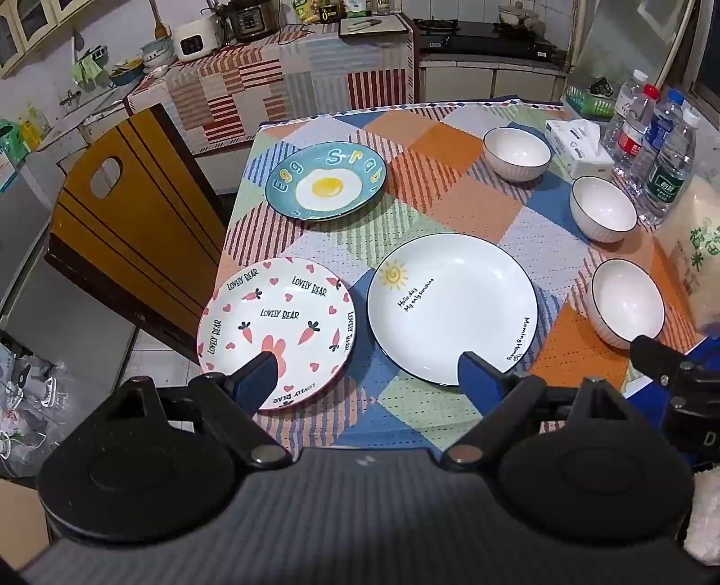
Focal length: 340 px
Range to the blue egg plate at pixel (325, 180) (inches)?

21in.

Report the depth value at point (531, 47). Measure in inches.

That's 44in.

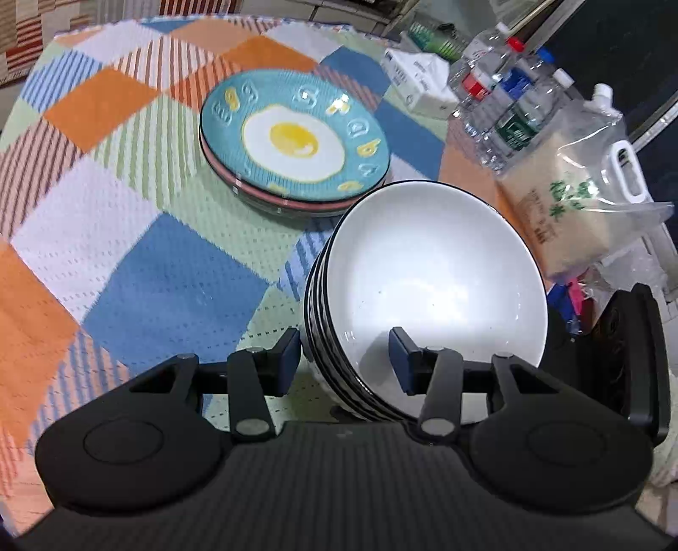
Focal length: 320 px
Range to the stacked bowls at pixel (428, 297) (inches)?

7in.

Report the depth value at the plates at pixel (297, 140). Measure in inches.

That's 12in.

